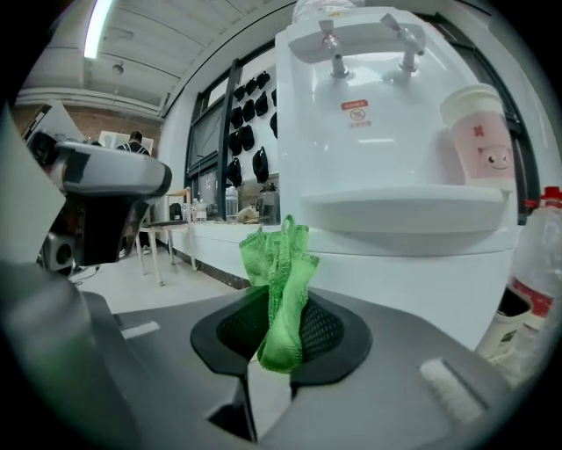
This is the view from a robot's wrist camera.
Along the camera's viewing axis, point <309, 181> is 14 centimetres out.
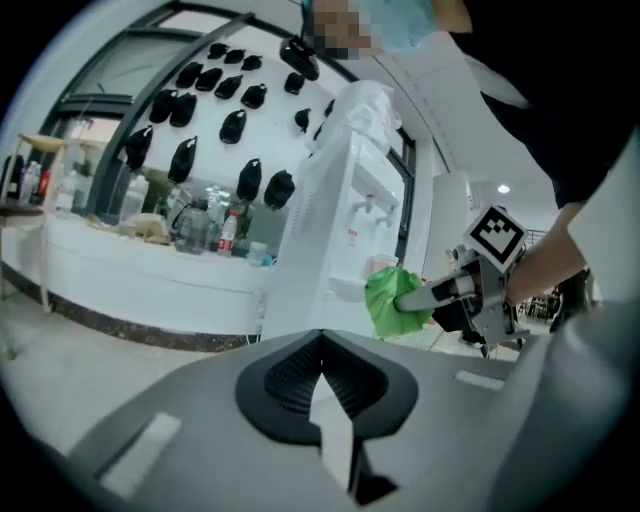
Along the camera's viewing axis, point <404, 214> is 168 centimetres out.
